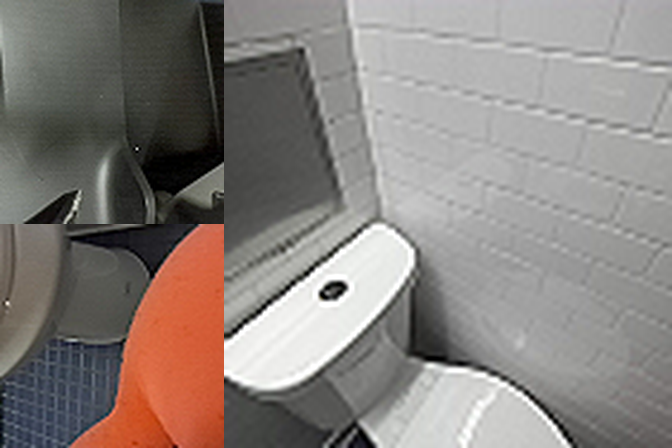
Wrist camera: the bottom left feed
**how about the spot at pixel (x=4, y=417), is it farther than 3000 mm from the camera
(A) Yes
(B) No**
B

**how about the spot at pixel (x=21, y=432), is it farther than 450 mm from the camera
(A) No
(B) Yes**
B

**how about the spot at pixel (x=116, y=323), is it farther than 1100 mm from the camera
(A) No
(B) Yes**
A

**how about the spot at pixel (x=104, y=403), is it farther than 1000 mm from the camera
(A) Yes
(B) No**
B

